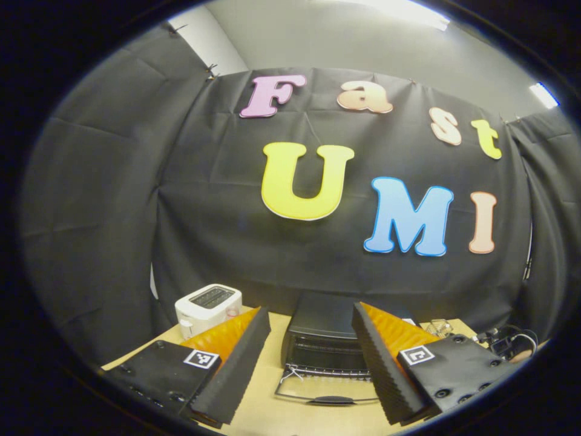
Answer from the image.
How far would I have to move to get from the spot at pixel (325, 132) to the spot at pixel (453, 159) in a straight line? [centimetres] 60 cm.
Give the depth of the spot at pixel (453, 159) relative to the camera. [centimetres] 59 cm.
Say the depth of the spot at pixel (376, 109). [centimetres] 68 cm.
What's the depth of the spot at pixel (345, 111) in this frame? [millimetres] 699 mm.
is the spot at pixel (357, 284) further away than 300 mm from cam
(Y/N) Y.
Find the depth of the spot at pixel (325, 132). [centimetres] 71 cm.
